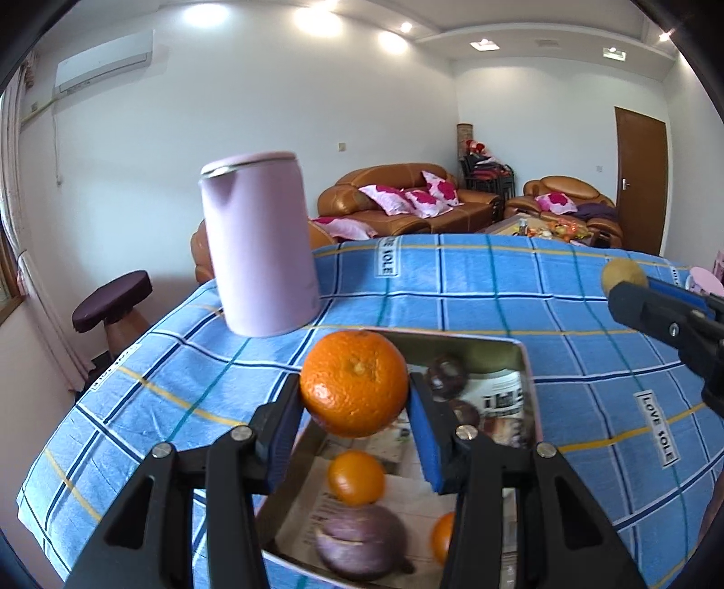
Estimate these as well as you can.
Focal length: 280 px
Between the orange at pixel <353, 379> and the tray at pixel <496, 359>, how far is it?
17.6 cm
